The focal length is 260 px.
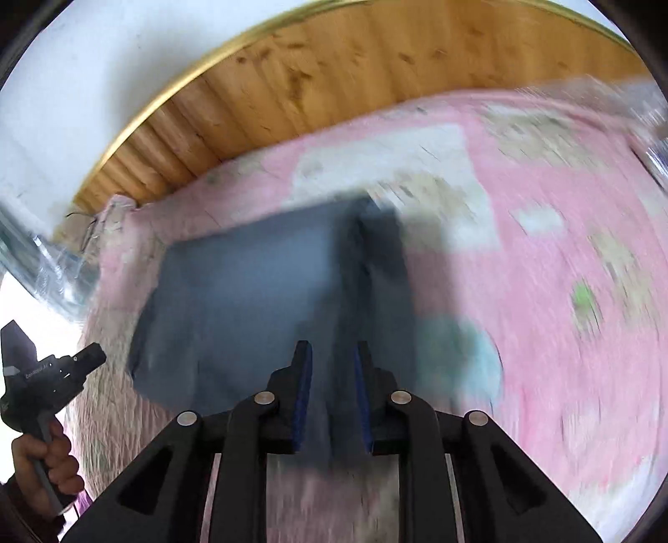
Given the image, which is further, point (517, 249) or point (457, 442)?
point (517, 249)

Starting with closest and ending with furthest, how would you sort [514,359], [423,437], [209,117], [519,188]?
[423,437] → [514,359] → [519,188] → [209,117]

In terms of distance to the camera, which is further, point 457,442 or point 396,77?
point 396,77

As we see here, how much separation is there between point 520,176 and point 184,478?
14.16 inches

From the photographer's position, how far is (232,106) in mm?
333

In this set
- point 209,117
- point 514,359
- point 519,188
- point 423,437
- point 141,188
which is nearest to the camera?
point 423,437

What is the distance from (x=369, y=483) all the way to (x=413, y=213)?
0.825ft

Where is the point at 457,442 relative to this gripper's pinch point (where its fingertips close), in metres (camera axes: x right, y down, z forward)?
(0.040, 0.016, -0.064)

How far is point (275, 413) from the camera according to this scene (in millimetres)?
77

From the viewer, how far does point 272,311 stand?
0.208 m

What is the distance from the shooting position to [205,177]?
1.541 ft

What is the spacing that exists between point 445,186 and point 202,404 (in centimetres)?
33.3

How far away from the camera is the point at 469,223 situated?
0.221 meters

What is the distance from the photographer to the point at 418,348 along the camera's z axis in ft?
0.619

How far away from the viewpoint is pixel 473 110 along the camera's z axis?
0.906 feet

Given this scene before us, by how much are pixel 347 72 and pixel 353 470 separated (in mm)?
459

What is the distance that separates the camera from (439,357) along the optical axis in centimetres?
17.9

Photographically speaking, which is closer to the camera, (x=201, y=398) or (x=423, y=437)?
(x=423, y=437)

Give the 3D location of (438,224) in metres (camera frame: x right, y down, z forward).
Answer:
(0.104, -0.056, 0.234)

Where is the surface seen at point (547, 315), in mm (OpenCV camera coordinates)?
(178, 28, 157)

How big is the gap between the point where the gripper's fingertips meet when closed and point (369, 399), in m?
0.049

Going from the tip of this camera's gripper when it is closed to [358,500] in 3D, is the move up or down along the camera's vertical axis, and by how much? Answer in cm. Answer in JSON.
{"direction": "down", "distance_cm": 13.0}

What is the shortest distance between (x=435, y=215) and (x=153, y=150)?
555mm

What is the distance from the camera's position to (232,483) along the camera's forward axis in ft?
0.148

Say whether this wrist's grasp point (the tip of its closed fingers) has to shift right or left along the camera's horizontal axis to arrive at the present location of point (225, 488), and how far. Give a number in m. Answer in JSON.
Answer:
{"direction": "left", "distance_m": 0.027}

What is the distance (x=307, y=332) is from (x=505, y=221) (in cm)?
21.3

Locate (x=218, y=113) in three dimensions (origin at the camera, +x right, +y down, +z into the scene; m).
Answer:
(-0.197, -0.290, 0.343)
